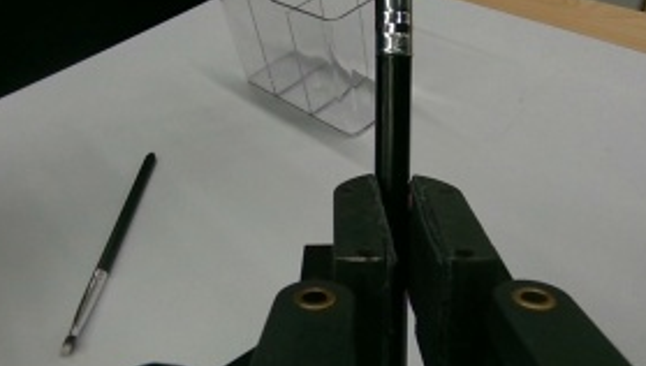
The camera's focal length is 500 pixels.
1. How far does the camera sit from the surface at [241, 311], in centimeters? No need to be exact.
25 cm
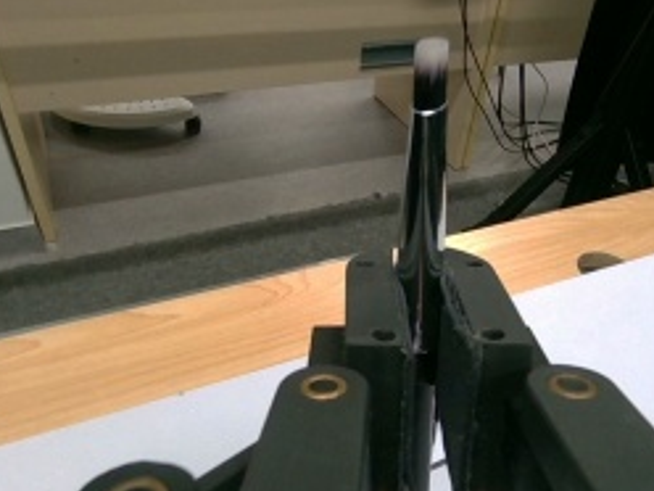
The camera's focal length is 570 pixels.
2. How far does the camera sit from the surface at [54, 241], in centimeters? No need to be exact.
137 cm
